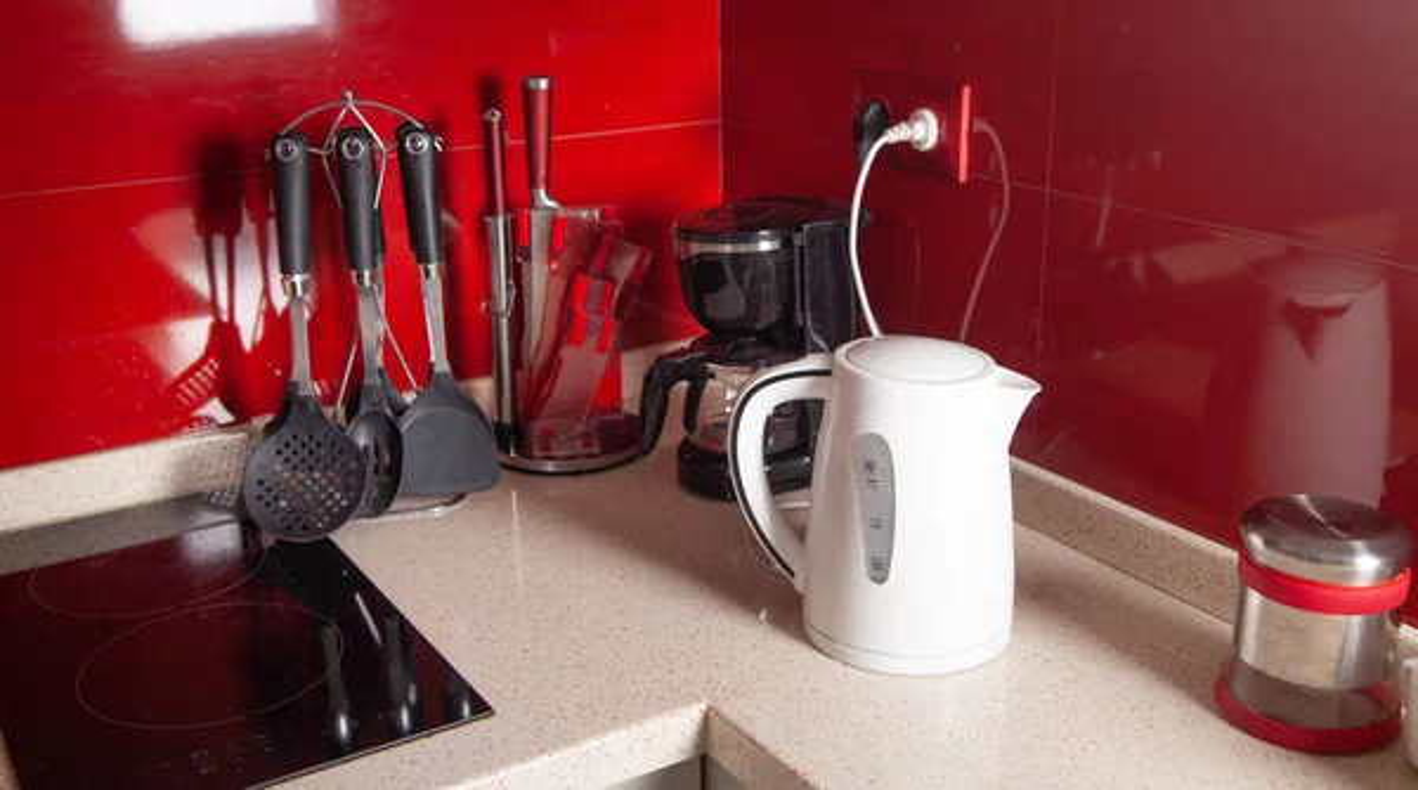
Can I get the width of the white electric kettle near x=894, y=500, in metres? 0.2m
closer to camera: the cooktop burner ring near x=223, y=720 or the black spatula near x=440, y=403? The cooktop burner ring
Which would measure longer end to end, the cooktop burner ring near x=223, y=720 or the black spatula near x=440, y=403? The black spatula
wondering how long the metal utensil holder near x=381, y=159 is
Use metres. 0.4m
